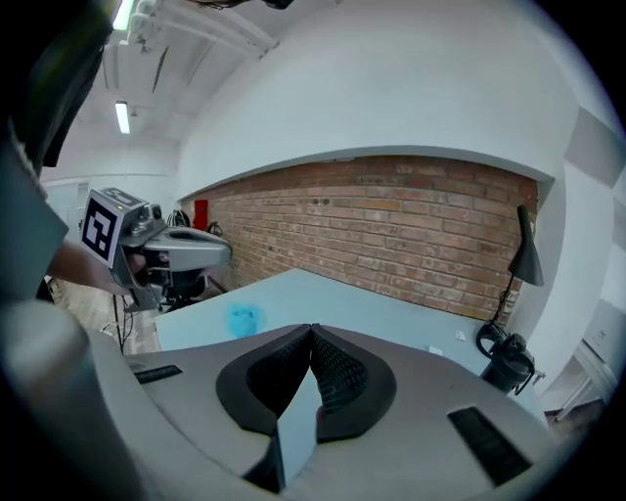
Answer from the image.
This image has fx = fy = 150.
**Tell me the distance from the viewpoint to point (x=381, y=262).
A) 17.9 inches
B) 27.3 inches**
B) 27.3 inches

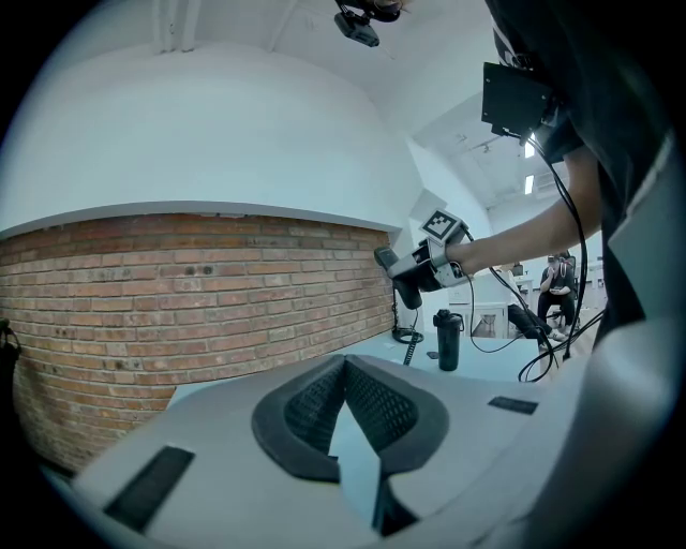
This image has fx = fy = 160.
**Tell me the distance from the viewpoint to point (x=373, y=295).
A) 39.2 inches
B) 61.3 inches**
A) 39.2 inches

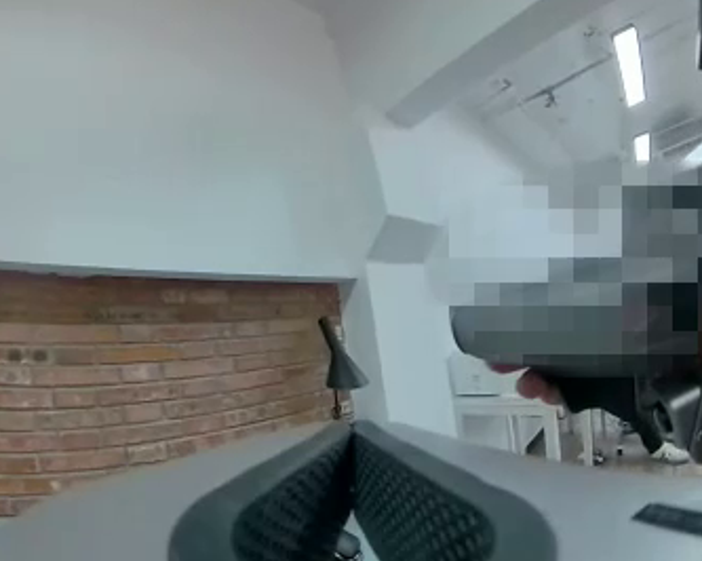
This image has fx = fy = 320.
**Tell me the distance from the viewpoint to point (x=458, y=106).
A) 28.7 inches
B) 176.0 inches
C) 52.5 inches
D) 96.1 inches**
D) 96.1 inches

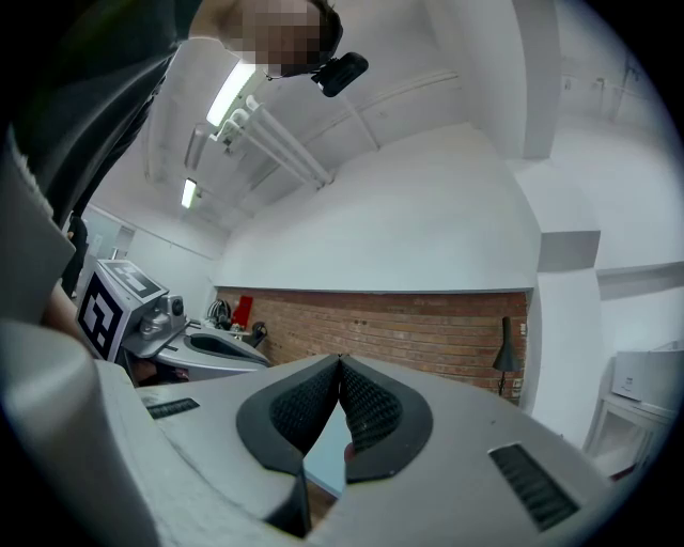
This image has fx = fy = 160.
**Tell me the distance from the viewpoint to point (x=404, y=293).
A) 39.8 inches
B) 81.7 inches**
A) 39.8 inches

